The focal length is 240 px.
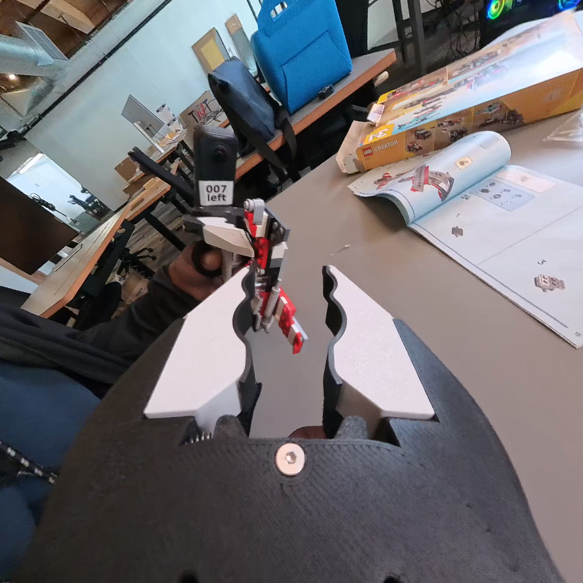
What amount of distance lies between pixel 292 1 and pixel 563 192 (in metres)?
1.048

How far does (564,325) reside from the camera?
0.178m

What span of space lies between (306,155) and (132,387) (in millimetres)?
1156

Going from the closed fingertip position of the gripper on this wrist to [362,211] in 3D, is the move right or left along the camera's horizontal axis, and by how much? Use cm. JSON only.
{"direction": "right", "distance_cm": 11.2}

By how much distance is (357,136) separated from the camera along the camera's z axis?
1.708 feet

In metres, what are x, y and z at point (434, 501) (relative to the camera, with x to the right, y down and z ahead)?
(0.027, 0.039, 0.045)

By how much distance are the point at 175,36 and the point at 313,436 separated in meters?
6.924

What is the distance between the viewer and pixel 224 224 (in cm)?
21.5

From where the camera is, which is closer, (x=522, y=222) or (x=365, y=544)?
(x=365, y=544)

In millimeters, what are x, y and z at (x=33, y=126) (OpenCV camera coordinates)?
(-4763, -3053, 4516)

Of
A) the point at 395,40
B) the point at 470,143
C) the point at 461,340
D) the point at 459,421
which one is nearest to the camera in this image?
the point at 459,421

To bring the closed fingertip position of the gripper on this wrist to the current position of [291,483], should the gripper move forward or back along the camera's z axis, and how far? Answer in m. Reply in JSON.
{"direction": "back", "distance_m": 0.106}

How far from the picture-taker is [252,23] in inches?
188.72

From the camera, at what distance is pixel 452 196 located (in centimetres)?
30.0

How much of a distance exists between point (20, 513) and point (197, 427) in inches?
9.33

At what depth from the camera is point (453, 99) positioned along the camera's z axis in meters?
0.351

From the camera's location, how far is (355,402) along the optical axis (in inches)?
2.66

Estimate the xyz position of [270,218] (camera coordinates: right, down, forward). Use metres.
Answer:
(-0.014, -0.048, 0.161)

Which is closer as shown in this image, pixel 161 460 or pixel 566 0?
pixel 161 460

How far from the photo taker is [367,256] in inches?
12.48

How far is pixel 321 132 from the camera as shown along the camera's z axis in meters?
0.999

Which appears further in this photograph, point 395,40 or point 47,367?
point 395,40

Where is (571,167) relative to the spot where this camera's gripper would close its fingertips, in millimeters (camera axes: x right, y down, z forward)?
(287, -112, 97)

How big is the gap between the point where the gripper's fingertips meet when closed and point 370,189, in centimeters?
31.5

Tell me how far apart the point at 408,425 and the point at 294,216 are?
1.498 feet

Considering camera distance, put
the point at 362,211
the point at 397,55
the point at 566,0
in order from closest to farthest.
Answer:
1. the point at 362,211
2. the point at 566,0
3. the point at 397,55

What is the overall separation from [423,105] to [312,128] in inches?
27.13
